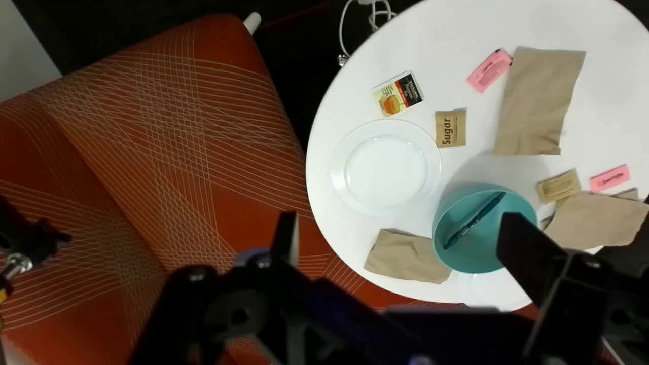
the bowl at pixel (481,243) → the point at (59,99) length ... 98cm.
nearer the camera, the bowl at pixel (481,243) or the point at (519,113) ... The point at (519,113).
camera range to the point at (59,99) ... 87cm.
